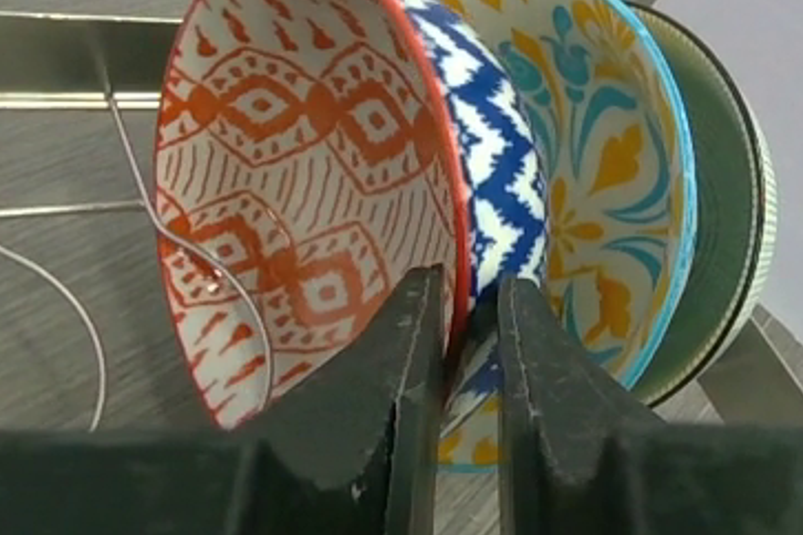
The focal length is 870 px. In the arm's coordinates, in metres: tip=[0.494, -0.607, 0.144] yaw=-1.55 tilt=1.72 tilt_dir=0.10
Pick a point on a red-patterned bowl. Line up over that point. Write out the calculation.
Red-patterned bowl: at (306, 135)
Where the gripper would land: (463, 293)
Offset right in the image ~ -0.029 m
Offset up in the image ~ 0.064 m
Image right, in the arm's axes = (cos(yaw), sin(yaw)) = (cos(-1.55), sin(-1.55)) = (0.021, -1.000)
Image up, in the arm's axes = (-sin(yaw), cos(yaw)) = (1.000, 0.021)
Move = offset right * image right + offset up * image up = -0.029 * (0.021, -1.000) + 0.064 * (1.000, 0.021) = (0.063, 0.030) m
Goal = tip + move = (0.494, -0.607) + (0.063, 0.030) = (0.557, -0.577) m
Length of the move = sqrt(0.063**2 + 0.030**2) = 0.070 m
Lined up before the move (within 0.02 m)? 0.070 >= 0.02, so no
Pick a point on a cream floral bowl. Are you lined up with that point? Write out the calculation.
Cream floral bowl: at (596, 85)
Where the gripper would land: (463, 293)
Offset right in the image ~ 0.035 m
Offset up in the image ~ 0.086 m
Image right, in the arm's axes = (cos(yaw), sin(yaw)) = (cos(-1.55), sin(-1.55)) = (0.021, -1.000)
Image up, in the arm's axes = (-sin(yaw), cos(yaw)) = (1.000, 0.021)
Move = offset right * image right + offset up * image up = 0.035 * (0.021, -1.000) + 0.086 * (1.000, 0.021) = (0.087, -0.033) m
Goal = tip + move = (0.494, -0.607) + (0.087, -0.033) = (0.581, -0.640) m
Length of the move = sqrt(0.087**2 + (-0.033)**2) = 0.093 m
Lined up (within 0.02 m)? 0.093 >= 0.02, so no
